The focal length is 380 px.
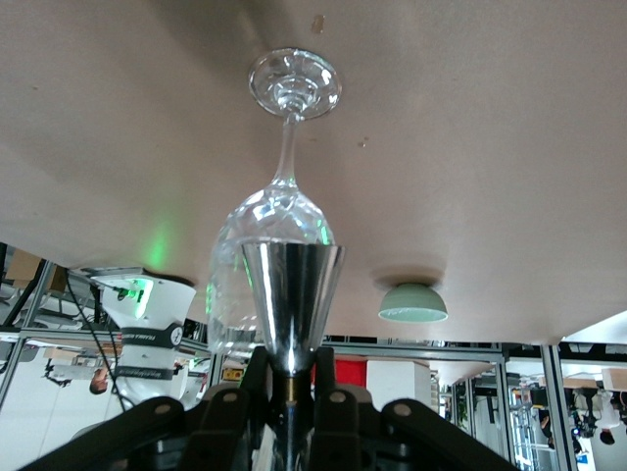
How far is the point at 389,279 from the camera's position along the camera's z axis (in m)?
0.724

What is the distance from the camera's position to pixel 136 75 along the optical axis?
28.8 centimetres

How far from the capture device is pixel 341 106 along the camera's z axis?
0.304m

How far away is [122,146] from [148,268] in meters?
0.454

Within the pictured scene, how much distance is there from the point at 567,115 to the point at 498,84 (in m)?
0.070

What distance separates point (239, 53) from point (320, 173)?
0.520ft

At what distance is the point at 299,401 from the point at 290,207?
0.415ft

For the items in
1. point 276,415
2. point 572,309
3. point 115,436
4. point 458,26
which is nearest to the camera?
point 115,436

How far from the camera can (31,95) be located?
317 millimetres

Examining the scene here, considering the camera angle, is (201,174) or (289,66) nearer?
(289,66)

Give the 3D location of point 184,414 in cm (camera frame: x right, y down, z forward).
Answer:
(-4.0, 5.3, 11.5)

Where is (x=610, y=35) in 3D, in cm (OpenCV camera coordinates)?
(18.0, -12.4, 23.1)

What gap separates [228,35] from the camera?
25.0cm

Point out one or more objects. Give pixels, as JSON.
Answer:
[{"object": "glass bowl", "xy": [413, 304]}]

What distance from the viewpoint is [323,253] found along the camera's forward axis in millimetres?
121

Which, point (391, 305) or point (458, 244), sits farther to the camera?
point (391, 305)

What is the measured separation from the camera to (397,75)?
270mm

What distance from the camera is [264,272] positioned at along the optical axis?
12.4cm
